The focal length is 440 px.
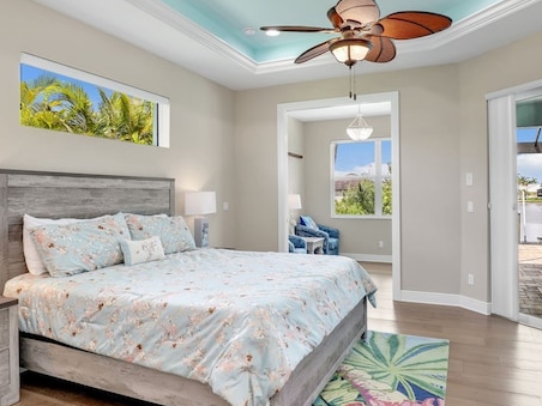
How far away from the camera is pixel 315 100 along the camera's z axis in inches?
221

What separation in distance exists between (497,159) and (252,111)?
2.98 meters

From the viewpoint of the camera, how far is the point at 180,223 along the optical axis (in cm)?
421

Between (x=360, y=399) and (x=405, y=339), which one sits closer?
(x=360, y=399)

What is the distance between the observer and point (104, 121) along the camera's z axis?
13.2ft

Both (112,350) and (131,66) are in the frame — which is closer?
(112,350)

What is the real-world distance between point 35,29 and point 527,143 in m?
4.42

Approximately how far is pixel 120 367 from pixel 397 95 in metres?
4.22

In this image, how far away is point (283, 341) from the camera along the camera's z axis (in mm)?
2171

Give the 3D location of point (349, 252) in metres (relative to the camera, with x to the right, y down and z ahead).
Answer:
(1.48, 0.92, 8.57)

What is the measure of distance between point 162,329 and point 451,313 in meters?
3.48

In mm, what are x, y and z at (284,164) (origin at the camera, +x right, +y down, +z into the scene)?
(177, -514, 5903)

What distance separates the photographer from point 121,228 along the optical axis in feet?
11.5

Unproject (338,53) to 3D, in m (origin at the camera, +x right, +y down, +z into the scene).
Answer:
(0.44, -0.98, 2.88)

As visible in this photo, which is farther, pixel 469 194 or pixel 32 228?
pixel 469 194

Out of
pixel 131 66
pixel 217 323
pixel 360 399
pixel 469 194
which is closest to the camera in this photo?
pixel 217 323

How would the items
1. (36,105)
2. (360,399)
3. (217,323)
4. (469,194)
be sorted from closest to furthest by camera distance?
1. (217,323)
2. (360,399)
3. (36,105)
4. (469,194)

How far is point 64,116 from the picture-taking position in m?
3.64

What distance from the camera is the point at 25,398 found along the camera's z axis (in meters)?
2.69

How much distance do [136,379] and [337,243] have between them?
6.27 meters

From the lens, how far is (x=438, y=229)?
16.8ft

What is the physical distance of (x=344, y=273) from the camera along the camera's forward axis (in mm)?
3313

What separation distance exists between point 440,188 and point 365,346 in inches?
89.6
